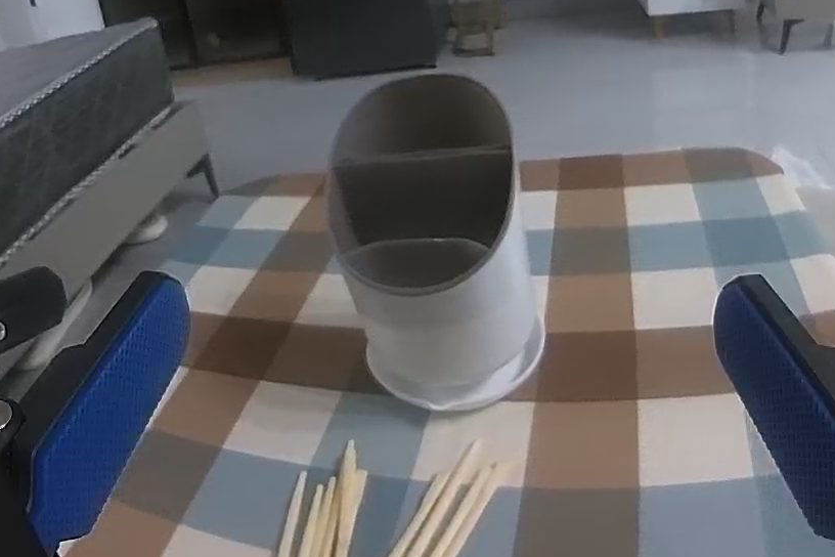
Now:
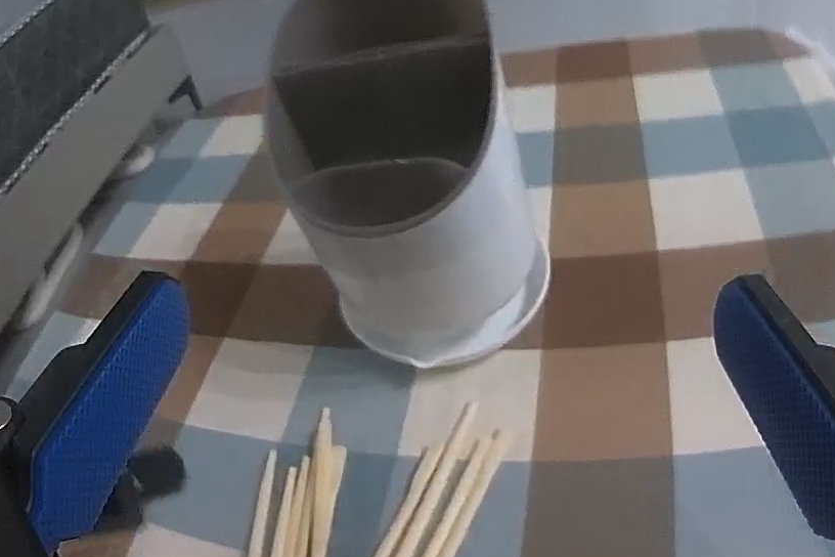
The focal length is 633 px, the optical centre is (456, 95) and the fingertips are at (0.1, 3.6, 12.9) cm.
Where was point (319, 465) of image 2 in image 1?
[343, 484]
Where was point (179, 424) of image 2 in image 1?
[217, 448]
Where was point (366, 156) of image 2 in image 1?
[406, 234]
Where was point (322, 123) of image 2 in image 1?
[371, 207]
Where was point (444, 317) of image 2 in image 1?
[459, 369]
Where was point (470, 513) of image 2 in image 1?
[470, 525]
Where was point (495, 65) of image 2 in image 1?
[515, 169]
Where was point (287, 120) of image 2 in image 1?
[341, 202]
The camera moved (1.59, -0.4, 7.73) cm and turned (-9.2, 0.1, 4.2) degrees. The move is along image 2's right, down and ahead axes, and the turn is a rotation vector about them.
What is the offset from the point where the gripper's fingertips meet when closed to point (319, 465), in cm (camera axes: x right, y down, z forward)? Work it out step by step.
Match in image 1: (343, 484)
Lens distortion: too large to triangulate
Estimated depth ~ 25.4 cm
Right of the camera ~ -6.4 cm
Down from the camera ~ 17.3 cm
From the fingertips = (right, down, depth) - fingertips = (-6.4, 17.3, 25.4) - (0.1, 3.6, 12.9) = (-6.5, 13.7, 12.5) cm
Between the fingers? no
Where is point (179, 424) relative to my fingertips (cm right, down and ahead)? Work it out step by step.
Match in image 1: (217, 448)
Lens distortion: too large to triangulate
Estimated depth ~ 29.2 cm
Right of the camera ~ -15.3 cm
Down from the camera ~ 18.2 cm
From the fingertips = (right, down, depth) - fingertips = (-15.3, 18.2, 29.2) - (0.1, 3.6, 12.9) = (-15.4, 14.6, 16.3) cm
Between the fingers? no
